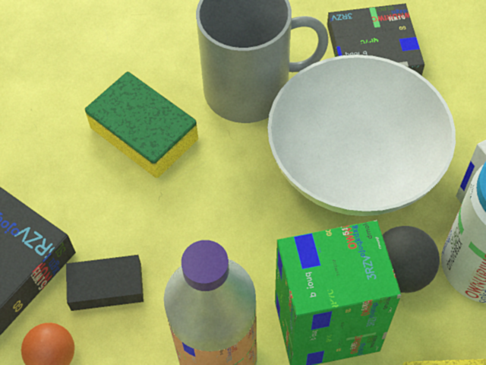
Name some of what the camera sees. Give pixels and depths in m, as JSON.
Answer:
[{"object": "sponge", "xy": [142, 124], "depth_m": 0.777}, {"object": "ball", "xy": [48, 345], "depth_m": 0.661}]

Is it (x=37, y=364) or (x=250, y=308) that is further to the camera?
(x=37, y=364)

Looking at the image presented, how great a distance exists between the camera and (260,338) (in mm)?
705

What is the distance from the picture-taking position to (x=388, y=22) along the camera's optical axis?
0.85m

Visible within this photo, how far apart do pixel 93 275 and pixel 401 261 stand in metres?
0.26

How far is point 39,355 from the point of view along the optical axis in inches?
25.97

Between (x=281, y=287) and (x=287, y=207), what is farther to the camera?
(x=287, y=207)

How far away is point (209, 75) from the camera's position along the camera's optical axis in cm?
77.5

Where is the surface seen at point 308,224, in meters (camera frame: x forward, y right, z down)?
(0.758, 0.060, 0.038)

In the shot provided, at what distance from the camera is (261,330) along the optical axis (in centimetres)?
70.8

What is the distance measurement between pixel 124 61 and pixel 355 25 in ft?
0.78

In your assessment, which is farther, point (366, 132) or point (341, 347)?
point (366, 132)

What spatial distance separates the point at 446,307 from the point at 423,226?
78 mm

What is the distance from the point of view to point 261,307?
2.357ft

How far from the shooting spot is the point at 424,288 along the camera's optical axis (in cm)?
72.4

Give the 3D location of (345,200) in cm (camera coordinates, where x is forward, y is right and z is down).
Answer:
(76.0, 9.3, 1.6)

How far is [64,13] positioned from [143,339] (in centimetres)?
37.7

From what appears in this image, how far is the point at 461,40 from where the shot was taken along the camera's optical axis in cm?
86.1
